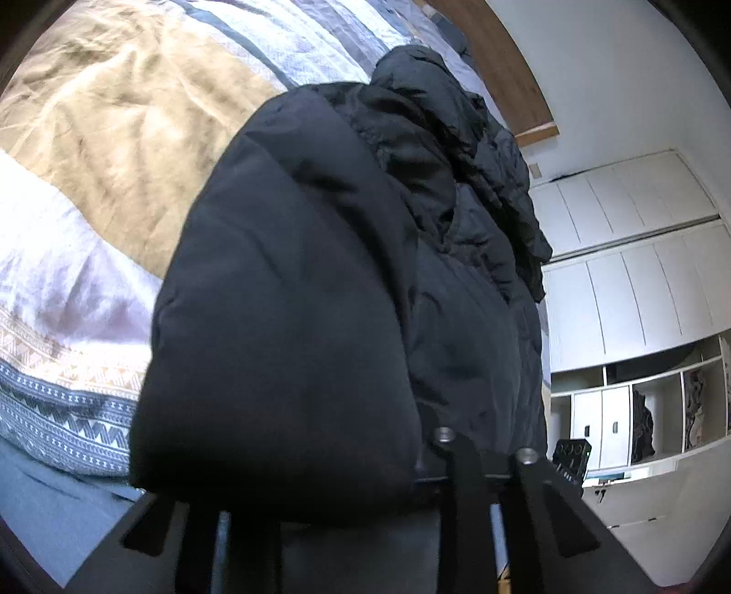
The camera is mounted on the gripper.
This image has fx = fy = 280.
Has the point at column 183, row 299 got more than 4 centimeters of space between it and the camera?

yes

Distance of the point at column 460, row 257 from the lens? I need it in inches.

7.3 inches

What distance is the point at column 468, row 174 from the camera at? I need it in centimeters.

25.9 centimeters

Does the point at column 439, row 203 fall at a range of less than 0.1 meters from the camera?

no

